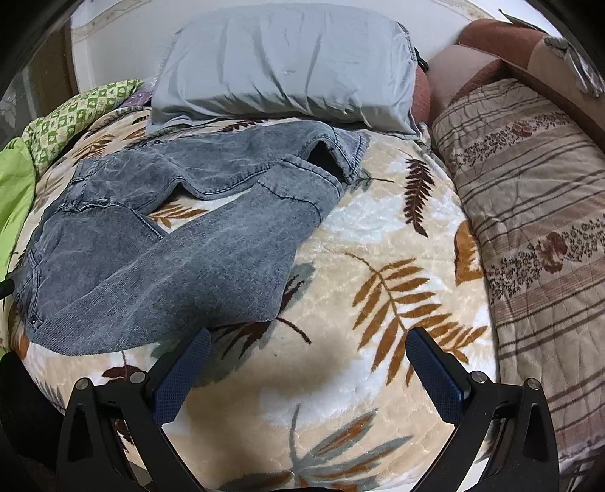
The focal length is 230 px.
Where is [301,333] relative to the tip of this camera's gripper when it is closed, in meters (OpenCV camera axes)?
(-0.005, 0.030, 0.073)

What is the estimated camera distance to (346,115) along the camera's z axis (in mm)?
413

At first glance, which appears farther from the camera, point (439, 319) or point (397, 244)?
point (397, 244)

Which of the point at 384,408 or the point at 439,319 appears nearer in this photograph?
the point at 384,408

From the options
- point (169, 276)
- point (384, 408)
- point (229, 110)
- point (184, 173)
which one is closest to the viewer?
point (384, 408)

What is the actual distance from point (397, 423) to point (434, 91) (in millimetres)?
828

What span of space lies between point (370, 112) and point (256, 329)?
45.5 cm

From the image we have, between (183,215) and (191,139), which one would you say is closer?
(183,215)

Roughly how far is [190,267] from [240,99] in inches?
15.12

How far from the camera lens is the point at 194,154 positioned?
343 millimetres

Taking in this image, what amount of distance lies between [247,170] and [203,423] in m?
0.307

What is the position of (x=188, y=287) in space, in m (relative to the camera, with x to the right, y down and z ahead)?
(-0.103, 0.024, 0.185)

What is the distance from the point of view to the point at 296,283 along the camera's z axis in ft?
0.761

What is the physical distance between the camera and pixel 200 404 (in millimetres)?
156

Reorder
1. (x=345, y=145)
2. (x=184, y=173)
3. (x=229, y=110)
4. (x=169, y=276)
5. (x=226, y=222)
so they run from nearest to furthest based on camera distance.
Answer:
1. (x=169, y=276)
2. (x=226, y=222)
3. (x=184, y=173)
4. (x=345, y=145)
5. (x=229, y=110)

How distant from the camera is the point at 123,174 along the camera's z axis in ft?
0.950

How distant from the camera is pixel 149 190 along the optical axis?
272 millimetres

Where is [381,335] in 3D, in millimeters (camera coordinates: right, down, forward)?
(71, 71, 203)

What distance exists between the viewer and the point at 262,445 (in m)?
0.143

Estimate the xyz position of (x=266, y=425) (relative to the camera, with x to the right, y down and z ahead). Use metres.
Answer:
(-0.032, 0.136, 0.153)

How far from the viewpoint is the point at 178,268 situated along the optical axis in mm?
195

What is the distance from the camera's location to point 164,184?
26.8cm

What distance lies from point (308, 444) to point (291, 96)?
534 millimetres

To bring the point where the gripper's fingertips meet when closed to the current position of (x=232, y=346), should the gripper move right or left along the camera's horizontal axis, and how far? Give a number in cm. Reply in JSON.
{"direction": "left", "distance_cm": 6.6}

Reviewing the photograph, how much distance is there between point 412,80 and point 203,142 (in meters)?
0.485

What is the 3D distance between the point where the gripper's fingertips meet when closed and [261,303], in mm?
74

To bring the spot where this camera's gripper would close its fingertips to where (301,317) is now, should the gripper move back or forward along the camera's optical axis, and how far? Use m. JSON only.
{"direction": "forward", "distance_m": 0.082}
